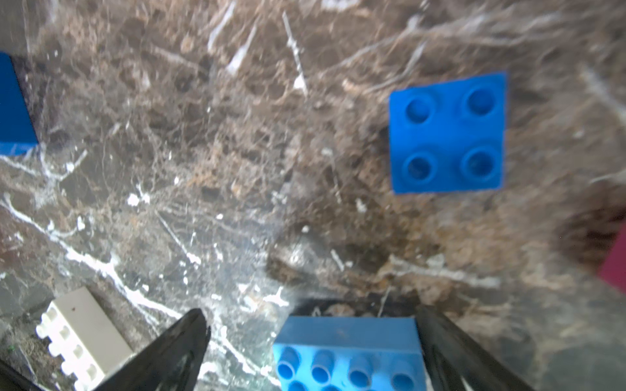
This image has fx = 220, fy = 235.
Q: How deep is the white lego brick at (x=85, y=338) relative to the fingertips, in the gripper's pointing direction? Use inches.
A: 1.3 in
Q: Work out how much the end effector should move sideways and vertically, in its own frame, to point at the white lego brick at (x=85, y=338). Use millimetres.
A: left 163 mm, down 68 mm
